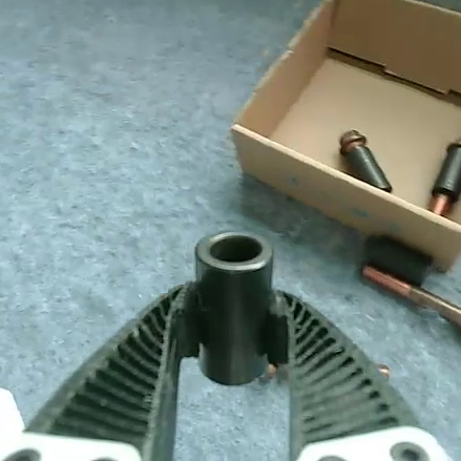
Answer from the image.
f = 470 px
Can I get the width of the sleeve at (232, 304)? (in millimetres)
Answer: 23 millimetres
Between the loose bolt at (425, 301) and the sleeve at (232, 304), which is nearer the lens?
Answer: the sleeve
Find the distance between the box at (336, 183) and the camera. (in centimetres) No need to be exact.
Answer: 27 centimetres
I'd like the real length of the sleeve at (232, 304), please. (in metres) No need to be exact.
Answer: 0.04 metres
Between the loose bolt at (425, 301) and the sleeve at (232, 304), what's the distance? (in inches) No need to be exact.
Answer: 8 inches
